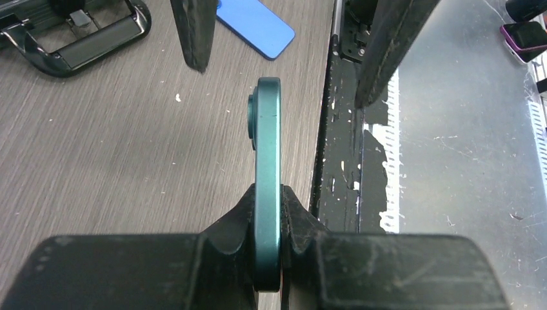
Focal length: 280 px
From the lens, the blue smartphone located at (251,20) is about 40 cm away.
